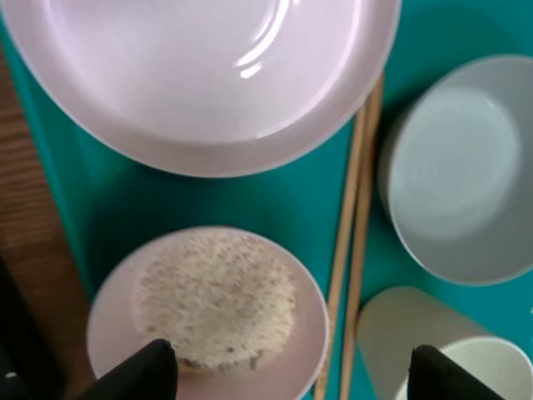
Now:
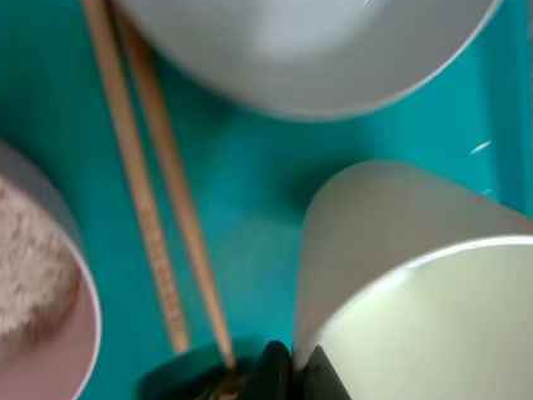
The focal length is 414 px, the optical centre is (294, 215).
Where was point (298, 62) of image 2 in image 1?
[440, 244]
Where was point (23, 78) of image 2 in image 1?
[300, 225]
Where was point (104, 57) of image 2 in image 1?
[344, 224]
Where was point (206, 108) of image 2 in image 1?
[381, 256]
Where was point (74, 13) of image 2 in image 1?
[335, 200]
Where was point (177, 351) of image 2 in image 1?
out of view
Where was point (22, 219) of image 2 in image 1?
[279, 298]
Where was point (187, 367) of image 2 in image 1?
out of view
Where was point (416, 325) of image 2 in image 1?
out of view
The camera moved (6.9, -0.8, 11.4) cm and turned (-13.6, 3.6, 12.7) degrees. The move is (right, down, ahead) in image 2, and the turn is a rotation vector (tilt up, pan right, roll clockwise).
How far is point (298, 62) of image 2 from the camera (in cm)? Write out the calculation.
In image 1: (440, 244)
Lens distortion: small
With the camera's turn undone = (440, 244) rotated by (13.6, -3.6, -12.7) degrees = (406, 116)
Parallax in x = 406 - 298 = 108 px
Pixels from centre = 406 - 294 = 112 px
Depth = (focal length * move right - pixels from centre * move ahead) / parallax = (414 * 6.9 - 112 * 11.4) / 108 = (2856.6 - 1276.8) / 108 = 1579.8 / 108 = 14.6 cm
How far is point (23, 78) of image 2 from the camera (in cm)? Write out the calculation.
In image 1: (300, 225)
Lens distortion: small
With the camera's turn undone = (300, 225) rotated by (13.6, -3.6, -12.7) degrees = (265, 127)
Parallax in x = 265 - 23 = 242 px
Pixels from centre = 265 - 294 = -29 px
Depth = (focal length * move right - pixels from centre * move ahead) / parallax = (414 * 6.9 - (-29) * 11.4) / 242 = (2856.6 - (-330.6)) / 242 = 3187.2 / 242 = 13.2 cm
